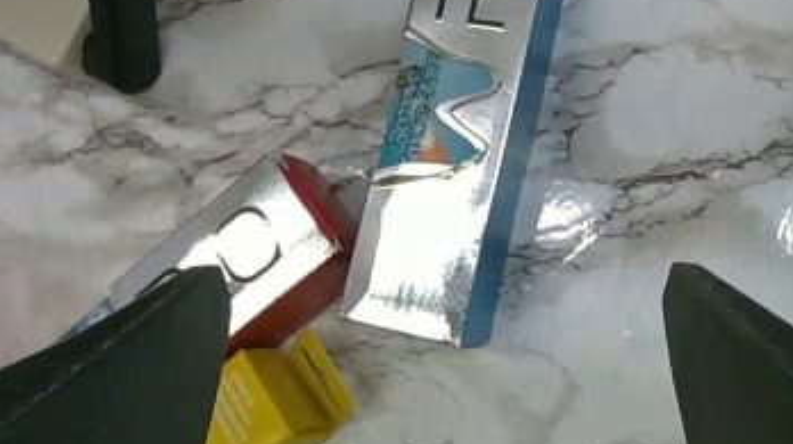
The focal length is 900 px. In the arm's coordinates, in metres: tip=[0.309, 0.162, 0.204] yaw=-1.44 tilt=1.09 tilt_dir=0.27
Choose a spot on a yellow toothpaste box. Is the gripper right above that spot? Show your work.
Yellow toothpaste box: pixel (281, 404)
Spot straight below the gripper: (601, 323)
Error right in the picture ≈ -0.114 m
Error up in the picture ≈ -0.027 m
Picture right, in the arm's axes = (cos(yaw), sin(yaw)) = (cos(-1.44), sin(-1.44)) = (0.130, -0.991)
Picture up, in the arm's axes = (-sin(yaw), cos(yaw)) = (0.991, 0.130)
Move = error right × picture right + error up × picture up = -0.114 × (0.130, -0.991) + (-0.027) × (0.991, 0.130) = (-0.042, 0.109) m
Target = tip + move = (0.309, 0.162) + (-0.042, 0.109) = (0.267, 0.271) m
Distance to move = √((-0.042)² + 0.109²) = 0.117 m
Lined up (within 0.02 m)? 0.117 ≥ 0.02, so no
